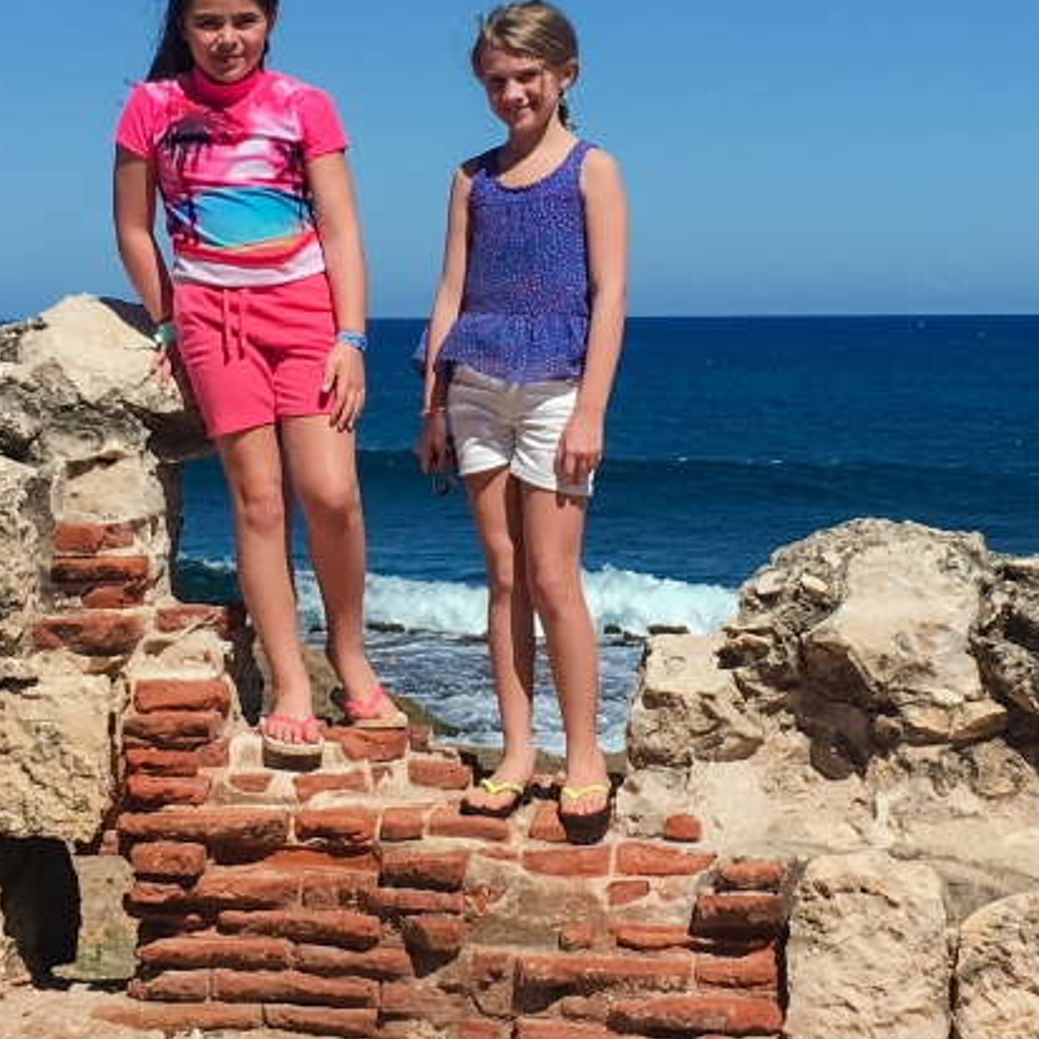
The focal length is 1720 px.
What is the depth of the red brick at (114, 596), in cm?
449.6
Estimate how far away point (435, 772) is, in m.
4.496
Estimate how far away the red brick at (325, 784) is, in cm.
439.5
